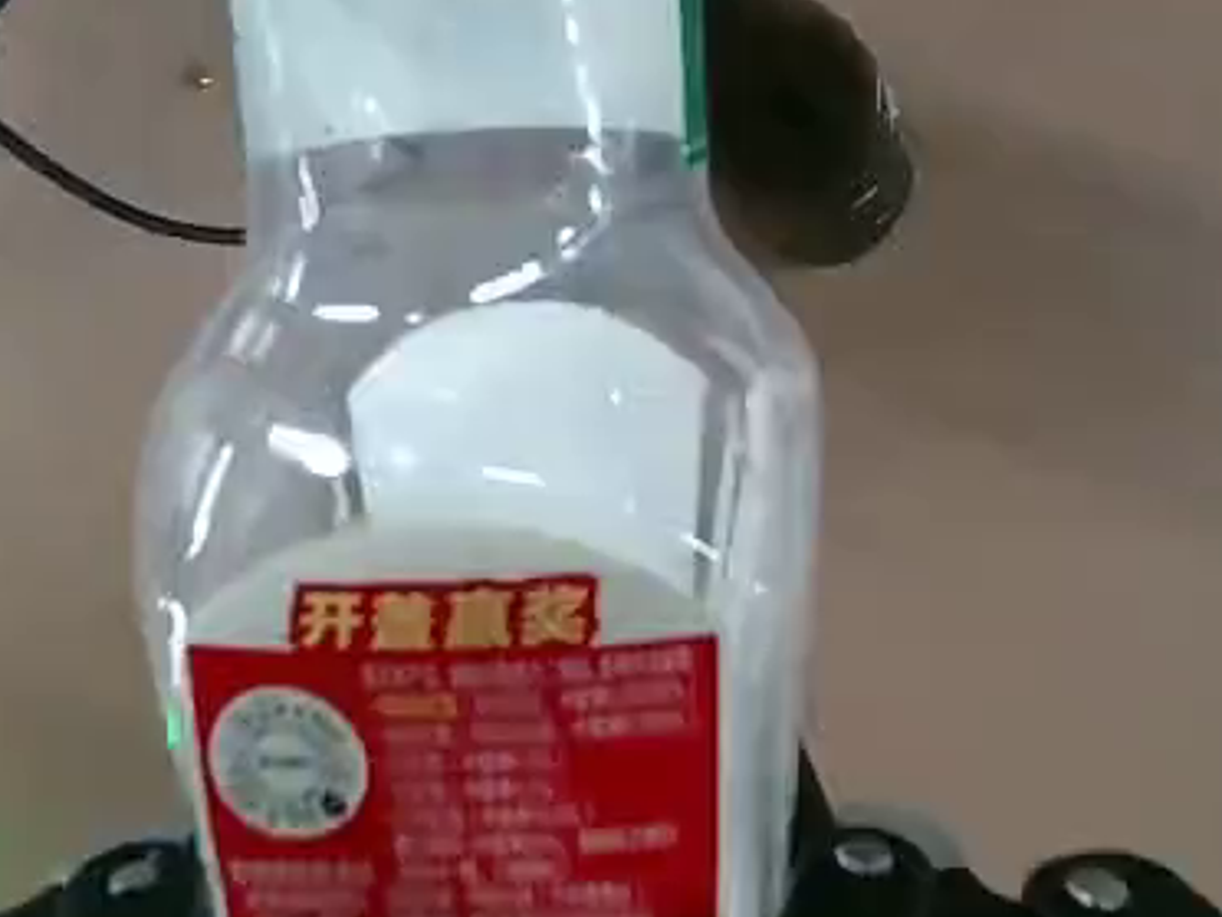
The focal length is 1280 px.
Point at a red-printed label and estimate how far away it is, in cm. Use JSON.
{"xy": [451, 783], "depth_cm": 9.7}
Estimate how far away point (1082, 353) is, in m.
0.578
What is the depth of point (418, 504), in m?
0.094
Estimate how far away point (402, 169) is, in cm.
10.3
